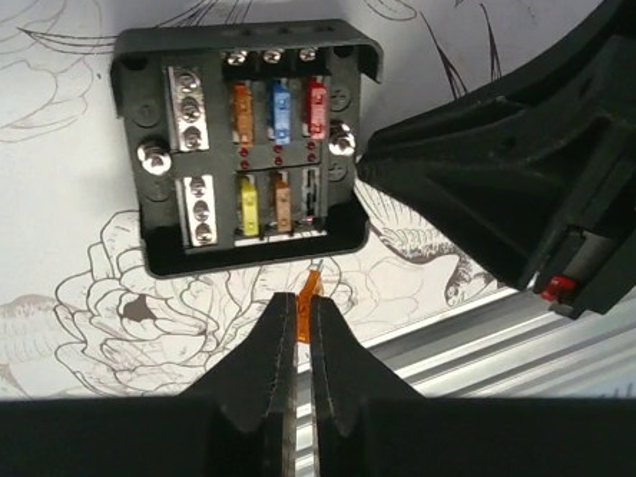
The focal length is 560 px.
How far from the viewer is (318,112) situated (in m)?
0.19

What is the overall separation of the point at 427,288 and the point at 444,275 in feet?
0.04

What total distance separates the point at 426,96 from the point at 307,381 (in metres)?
0.17

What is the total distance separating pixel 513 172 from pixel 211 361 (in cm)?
18.2

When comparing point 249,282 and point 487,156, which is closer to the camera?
point 487,156

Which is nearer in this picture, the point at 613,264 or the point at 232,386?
the point at 232,386

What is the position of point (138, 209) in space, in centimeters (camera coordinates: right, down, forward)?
(-6.7, -1.1, 20.7)

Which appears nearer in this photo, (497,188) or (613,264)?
(613,264)

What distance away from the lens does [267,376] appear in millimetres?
89

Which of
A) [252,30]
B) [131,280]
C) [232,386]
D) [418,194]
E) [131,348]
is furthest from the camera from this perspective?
[131,348]

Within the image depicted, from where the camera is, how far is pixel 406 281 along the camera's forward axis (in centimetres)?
29.1

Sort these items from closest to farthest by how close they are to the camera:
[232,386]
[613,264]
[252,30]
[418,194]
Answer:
[232,386] < [613,264] < [252,30] < [418,194]

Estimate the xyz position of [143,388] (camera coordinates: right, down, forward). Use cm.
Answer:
(-8.9, 7.7, 28.4)

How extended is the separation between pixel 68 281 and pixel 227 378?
17.7 cm

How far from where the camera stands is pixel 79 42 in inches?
7.46

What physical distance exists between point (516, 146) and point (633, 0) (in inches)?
1.80

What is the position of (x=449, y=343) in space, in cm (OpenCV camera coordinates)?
(7.7, 6.1, 32.9)

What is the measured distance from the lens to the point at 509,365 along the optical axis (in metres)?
0.35

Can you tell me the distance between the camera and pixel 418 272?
290mm

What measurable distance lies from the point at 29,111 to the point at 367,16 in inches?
5.05

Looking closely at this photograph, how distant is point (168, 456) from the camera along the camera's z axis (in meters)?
0.03

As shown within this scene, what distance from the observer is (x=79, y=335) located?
256 millimetres

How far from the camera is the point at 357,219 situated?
22.6 centimetres
